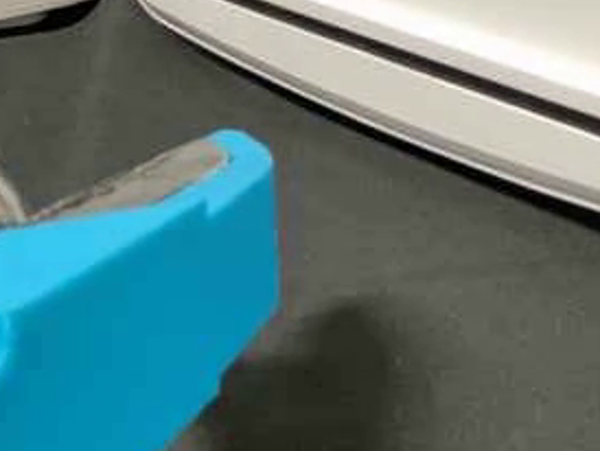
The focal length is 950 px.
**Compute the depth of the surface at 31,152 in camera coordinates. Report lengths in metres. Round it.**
0.29 m

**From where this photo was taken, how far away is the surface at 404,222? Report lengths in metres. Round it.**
0.24 m

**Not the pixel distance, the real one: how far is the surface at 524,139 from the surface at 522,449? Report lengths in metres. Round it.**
0.09 m

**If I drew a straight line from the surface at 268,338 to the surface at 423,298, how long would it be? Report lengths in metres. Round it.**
0.04 m

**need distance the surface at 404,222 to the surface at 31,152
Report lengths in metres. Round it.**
0.12 m

